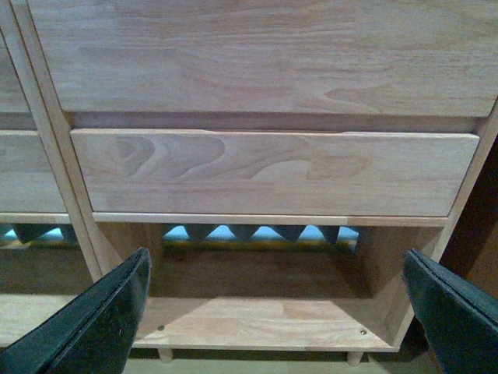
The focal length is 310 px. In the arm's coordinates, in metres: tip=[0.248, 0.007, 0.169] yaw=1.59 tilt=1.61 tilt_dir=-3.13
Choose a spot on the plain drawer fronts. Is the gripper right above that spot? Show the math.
Plain drawer fronts: pixel (264, 172)
Going straight down, the gripper lands: below the image
Offset right in the image ≈ 0.012 m
Offset up in the image ≈ 0.326 m
Image right, in the arm's axes = (cos(yaw), sin(yaw)) = (cos(1.59), sin(1.59)) = (-0.019, 1.000)
Image up, in the arm's axes = (-sin(yaw), cos(yaw)) = (-1.000, -0.019)
Move = offset right · image right + offset up · image up = 0.012 · (-0.019, 1.000) + 0.326 · (-1.000, -0.019) = (-0.326, 0.006) m
New position = tip + move = (0.248, 0.007) + (-0.326, 0.006) = (-0.078, 0.013) m
Length of the move = √((-0.326)² + 0.006²) = 0.326 m
Lined up (within 0.02 m)? 0.326 ≥ 0.02, so no
